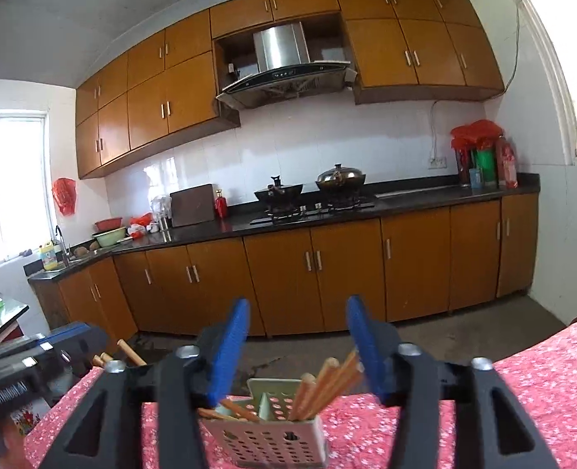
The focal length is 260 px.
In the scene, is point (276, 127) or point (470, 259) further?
point (276, 127)

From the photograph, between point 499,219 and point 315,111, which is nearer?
point 499,219

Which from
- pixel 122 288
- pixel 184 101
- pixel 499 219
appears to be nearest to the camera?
pixel 499 219

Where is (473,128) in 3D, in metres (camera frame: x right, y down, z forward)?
(1.343, -0.784, 1.398)

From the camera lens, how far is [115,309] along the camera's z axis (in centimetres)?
159.2

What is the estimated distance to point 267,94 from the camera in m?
1.553

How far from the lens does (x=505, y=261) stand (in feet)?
3.870

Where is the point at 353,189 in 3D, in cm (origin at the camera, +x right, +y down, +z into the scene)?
(39.1, -27.4, 149.5)

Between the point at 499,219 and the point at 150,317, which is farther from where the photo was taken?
the point at 150,317

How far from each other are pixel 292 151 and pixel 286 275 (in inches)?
36.59

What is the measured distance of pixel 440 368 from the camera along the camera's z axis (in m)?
0.075

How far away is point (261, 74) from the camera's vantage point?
50.88 inches

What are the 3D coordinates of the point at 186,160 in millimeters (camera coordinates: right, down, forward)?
(-865, -622, 1982)

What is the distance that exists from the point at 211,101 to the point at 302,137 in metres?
0.706

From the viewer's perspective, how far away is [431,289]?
4.324 ft

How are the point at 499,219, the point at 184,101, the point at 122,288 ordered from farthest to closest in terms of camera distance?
the point at 122,288 → the point at 184,101 → the point at 499,219

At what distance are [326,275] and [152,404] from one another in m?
1.136

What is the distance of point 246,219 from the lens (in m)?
1.661

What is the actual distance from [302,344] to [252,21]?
7.123 ft

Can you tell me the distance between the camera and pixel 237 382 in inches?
48.28

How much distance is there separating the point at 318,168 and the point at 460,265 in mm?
1177

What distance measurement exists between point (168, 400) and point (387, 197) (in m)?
1.677

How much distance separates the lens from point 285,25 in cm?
132.2
